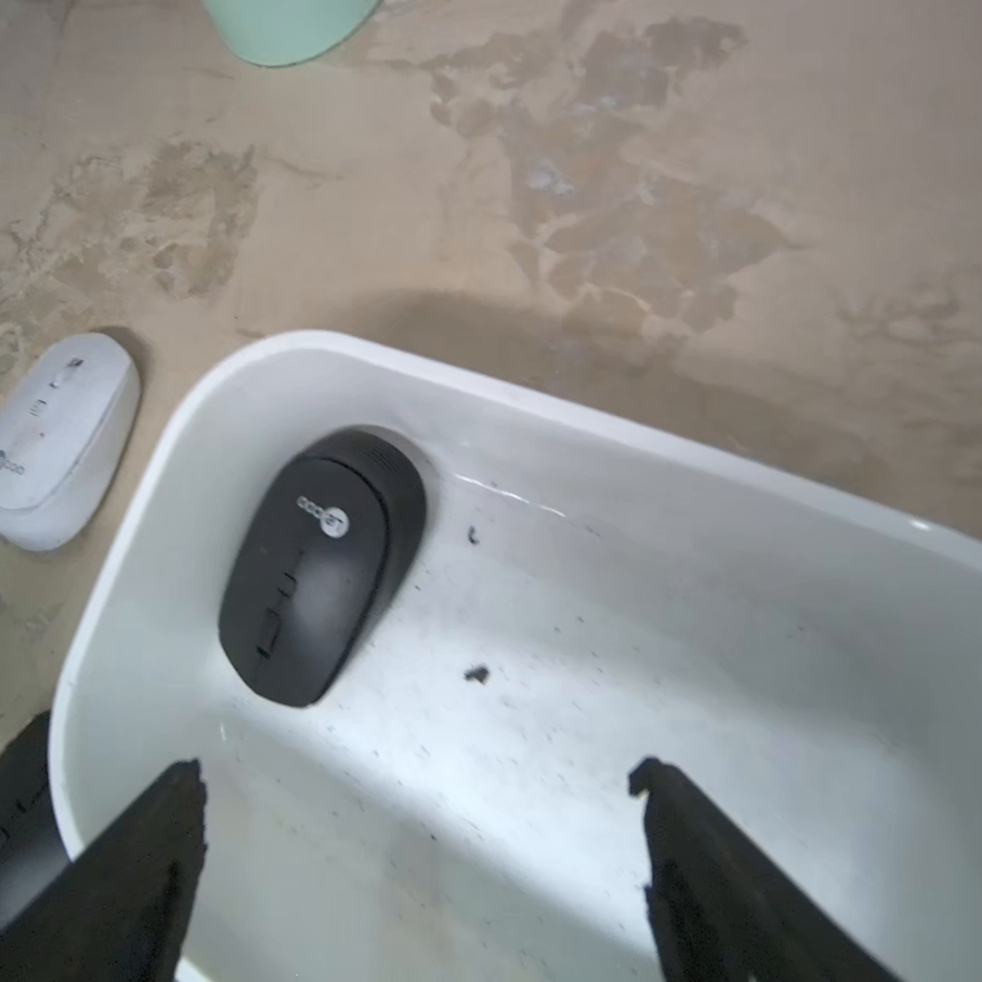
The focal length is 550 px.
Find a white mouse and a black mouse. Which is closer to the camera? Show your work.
White mouse: at (56, 441), depth ≈ 24.5 cm
Black mouse: at (335, 533), depth ≈ 19.4 cm
Comparison: 19.4 < 24.5
Answer: black mouse
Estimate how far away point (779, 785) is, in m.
0.171
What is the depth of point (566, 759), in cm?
18.8
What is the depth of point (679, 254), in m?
0.214
